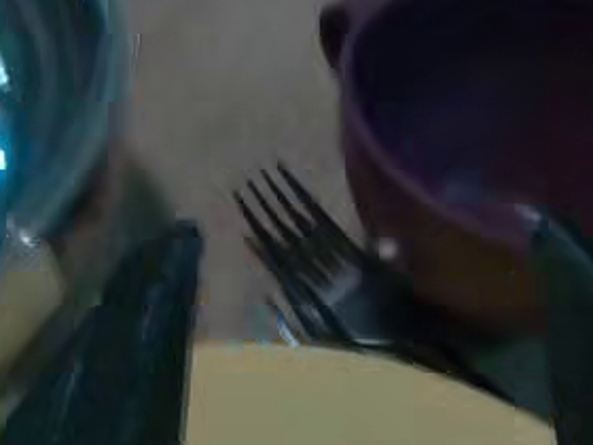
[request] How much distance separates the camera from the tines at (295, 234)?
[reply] around 9.3 in
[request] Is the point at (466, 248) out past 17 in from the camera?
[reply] no
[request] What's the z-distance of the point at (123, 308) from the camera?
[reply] around 3.4 in
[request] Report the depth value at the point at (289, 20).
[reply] around 12.1 in
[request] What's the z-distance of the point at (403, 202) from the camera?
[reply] around 7.1 in
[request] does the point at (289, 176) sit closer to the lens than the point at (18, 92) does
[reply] no
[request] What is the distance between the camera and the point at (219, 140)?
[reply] around 10.2 in
